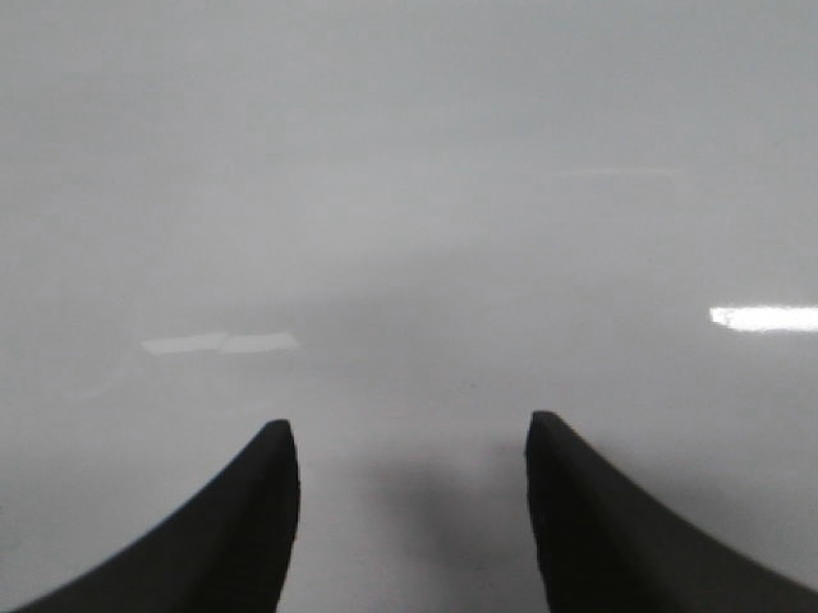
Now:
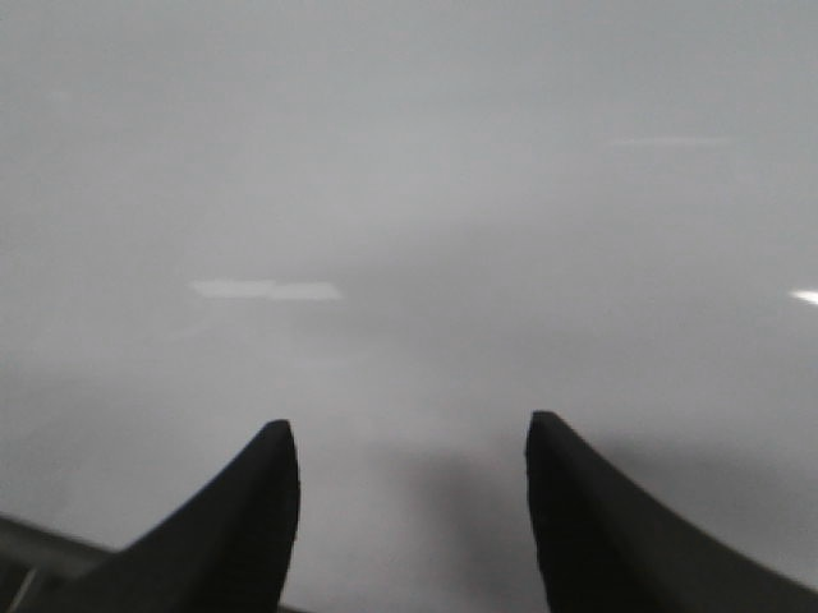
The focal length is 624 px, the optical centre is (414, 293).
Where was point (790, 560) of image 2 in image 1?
hidden
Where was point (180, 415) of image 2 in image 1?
[82, 481]
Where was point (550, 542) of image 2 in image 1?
on the gripper
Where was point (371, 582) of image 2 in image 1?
out of view
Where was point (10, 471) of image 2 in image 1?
out of view
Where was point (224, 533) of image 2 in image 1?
on the gripper
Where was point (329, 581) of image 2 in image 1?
out of view
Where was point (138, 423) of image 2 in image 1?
[39, 493]
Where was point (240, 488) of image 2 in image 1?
on the gripper
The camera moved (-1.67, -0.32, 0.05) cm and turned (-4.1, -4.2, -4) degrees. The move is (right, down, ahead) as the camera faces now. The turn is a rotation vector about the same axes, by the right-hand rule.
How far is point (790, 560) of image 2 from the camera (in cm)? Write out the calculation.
In image 1: hidden, so can't triangulate
Estimated depth ≈ 17.7 cm
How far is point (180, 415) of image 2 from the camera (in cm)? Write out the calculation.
In image 1: (82, 481)
Lens distortion: small
With the camera's turn undone = (82, 481) rotated by (4.1, 4.2, 4) degrees = (134, 407)
Shift in x = 134 - 180 = -46 px
Pixels from centre = 134 - 414 = -280 px
Depth = (focal length × move right - pixels from centre × move ahead) / shift = (624 × (-1.67) - (-280) × 0.05) / (-46) = (-1042.08 - (-14)) / (-46) = -1028.08 / (-46) = 22.3 cm
